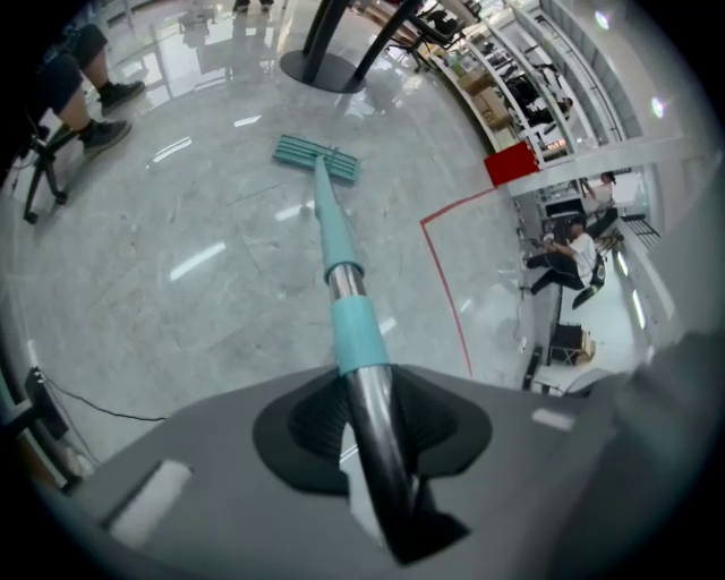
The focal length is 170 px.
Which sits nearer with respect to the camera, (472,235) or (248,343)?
(248,343)

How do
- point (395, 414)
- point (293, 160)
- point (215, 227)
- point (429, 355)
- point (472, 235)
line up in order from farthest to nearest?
1. point (472, 235)
2. point (429, 355)
3. point (293, 160)
4. point (215, 227)
5. point (395, 414)

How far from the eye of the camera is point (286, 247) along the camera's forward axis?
55.1cm

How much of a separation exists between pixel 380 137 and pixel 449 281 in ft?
2.980

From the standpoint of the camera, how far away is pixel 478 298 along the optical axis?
114.3 cm

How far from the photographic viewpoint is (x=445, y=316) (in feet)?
3.107

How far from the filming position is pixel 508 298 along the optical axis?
147.8cm

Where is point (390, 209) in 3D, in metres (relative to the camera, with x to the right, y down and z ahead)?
(0.129, -0.364, 0.757)

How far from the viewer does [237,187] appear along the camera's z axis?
1.519 ft

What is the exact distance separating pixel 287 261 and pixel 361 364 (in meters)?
0.558

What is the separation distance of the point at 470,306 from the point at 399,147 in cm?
112.1

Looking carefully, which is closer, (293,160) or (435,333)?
(293,160)

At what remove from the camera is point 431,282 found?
0.881 metres

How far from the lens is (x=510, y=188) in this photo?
1767 mm

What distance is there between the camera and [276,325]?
537 millimetres

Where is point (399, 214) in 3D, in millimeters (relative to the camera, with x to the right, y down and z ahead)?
(176, -347, 782)

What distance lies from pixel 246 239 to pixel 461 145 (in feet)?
6.141

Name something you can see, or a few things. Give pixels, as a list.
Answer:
- handle (339, 272)
